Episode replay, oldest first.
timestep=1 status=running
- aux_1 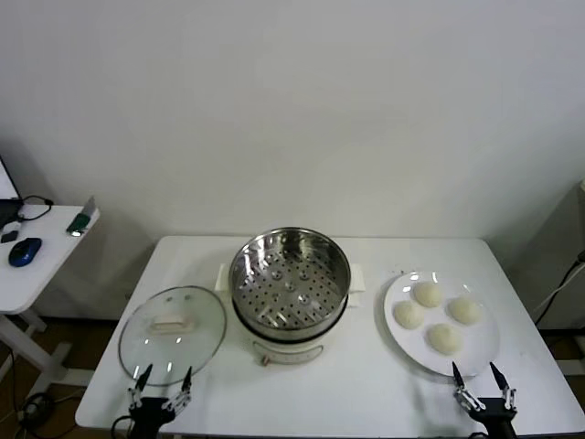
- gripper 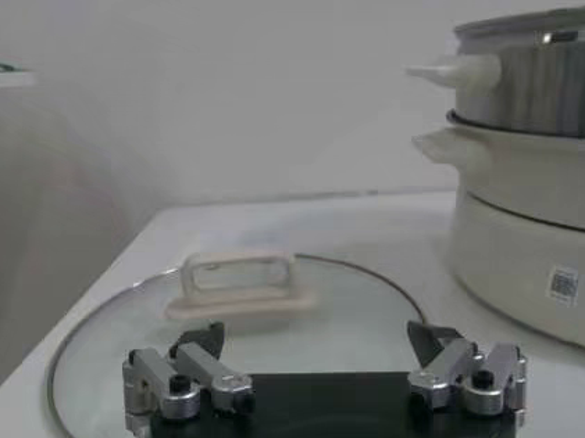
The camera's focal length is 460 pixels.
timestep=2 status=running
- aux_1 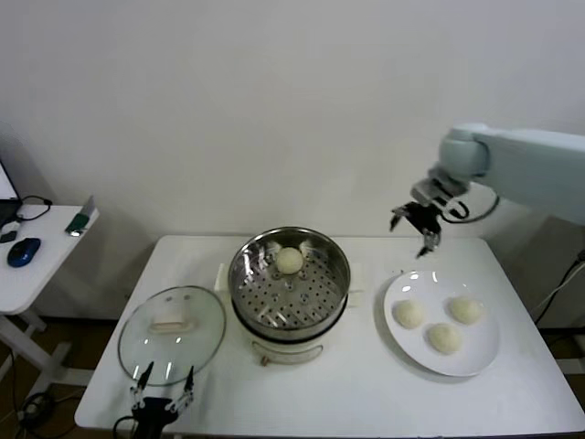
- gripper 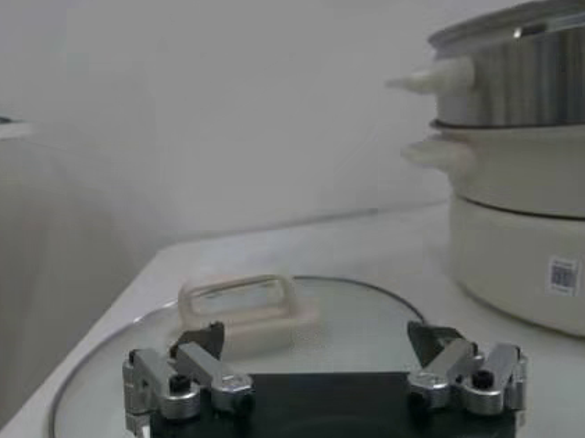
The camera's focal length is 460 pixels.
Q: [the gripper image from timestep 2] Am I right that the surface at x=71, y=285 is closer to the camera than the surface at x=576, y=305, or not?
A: no
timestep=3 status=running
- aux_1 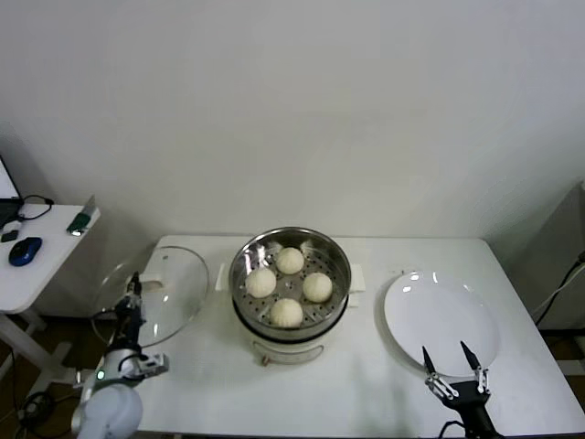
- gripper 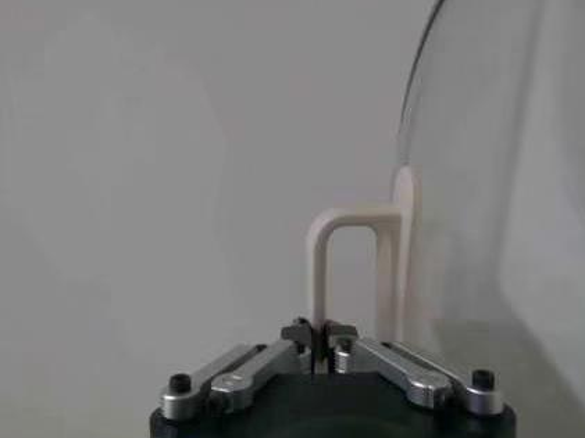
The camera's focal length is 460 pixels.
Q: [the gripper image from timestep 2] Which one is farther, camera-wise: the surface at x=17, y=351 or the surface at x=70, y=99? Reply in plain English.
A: Looks like the surface at x=17, y=351.
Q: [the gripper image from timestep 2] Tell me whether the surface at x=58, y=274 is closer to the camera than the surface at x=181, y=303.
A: no
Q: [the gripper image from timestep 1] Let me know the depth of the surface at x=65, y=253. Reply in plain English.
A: Estimated at 76.1 centimetres.
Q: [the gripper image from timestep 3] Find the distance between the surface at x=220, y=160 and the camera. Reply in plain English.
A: About 55.2 centimetres from the camera.
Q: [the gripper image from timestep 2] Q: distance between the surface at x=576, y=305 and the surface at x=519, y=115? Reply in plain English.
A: It comes to 12.4 centimetres.
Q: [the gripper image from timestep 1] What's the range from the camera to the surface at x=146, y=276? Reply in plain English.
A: It's 48.1 centimetres away.
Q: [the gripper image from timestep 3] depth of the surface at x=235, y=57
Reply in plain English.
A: Maybe 51.3 centimetres.
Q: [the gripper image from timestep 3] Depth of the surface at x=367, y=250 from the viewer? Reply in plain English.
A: Roughly 57.6 centimetres from the viewpoint.
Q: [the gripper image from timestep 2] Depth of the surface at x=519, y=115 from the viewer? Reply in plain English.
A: Maybe 28.8 centimetres.
